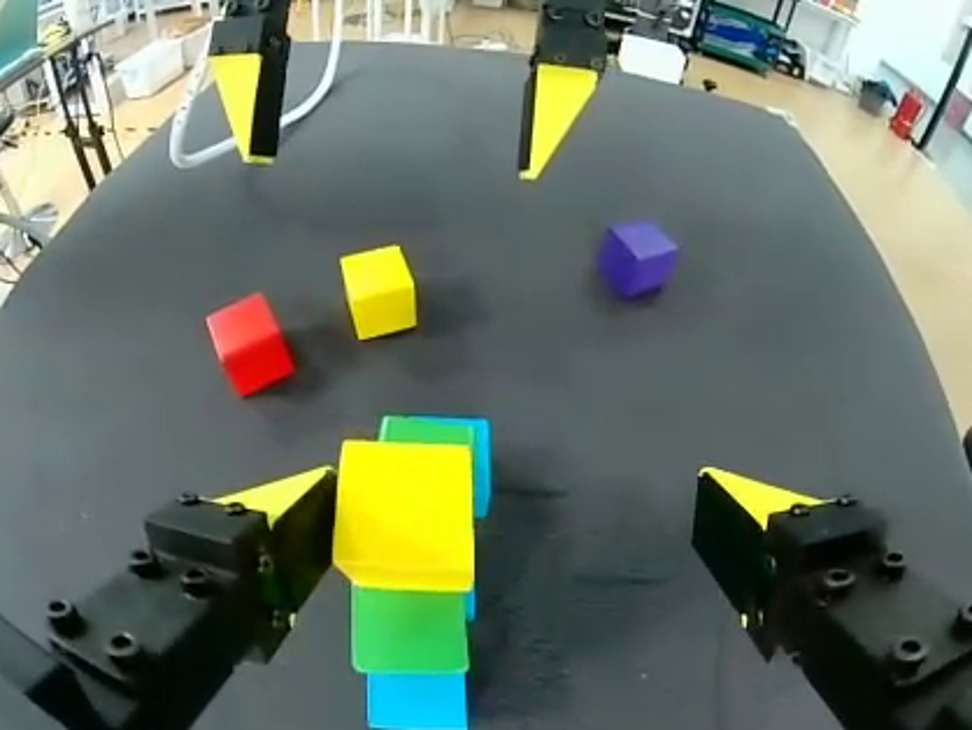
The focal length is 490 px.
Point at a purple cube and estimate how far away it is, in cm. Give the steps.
Position in the image: (638, 261)
Edges: (608, 231), (662, 285)
Apparent size = √((662 - 608)² + (285 - 231)²) = 76 px
Physical size ≈ 4.4 cm
Distance from the camera = focal length × physical size / apparent size = 490 × 4.4 / 76 = 28.4 cm
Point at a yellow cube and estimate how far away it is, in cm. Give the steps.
Position in the image: (377, 280)
Edges: (371, 252), (390, 334)
Apparent size = √((390 - 371)² + (334 - 252)²) = 84 px
Physical size ≈ 4.1 cm
Distance from the camera = focal length × physical size / apparent size = 490 × 4.1 / 84 = 23.9 cm
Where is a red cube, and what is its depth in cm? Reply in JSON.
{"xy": [254, 356], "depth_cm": 19.0}
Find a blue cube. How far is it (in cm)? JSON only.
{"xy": [405, 703], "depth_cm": 10.7}
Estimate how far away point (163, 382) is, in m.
0.192
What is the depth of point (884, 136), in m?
3.037
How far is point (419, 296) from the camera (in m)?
0.258
